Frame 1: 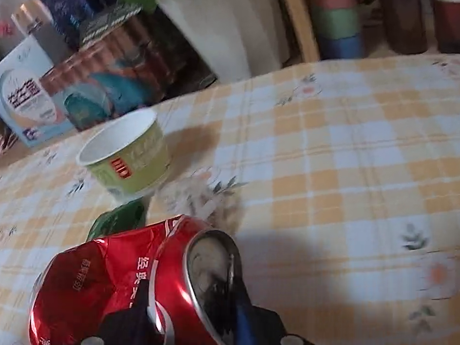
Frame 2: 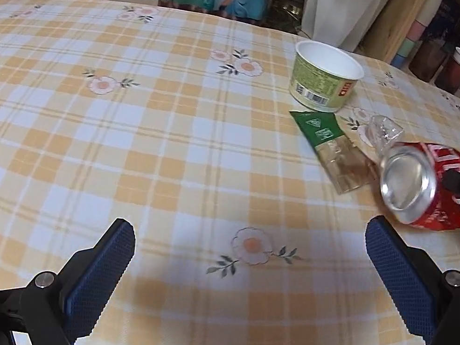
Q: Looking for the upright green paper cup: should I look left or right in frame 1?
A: Left.
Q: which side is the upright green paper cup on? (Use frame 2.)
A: Right.
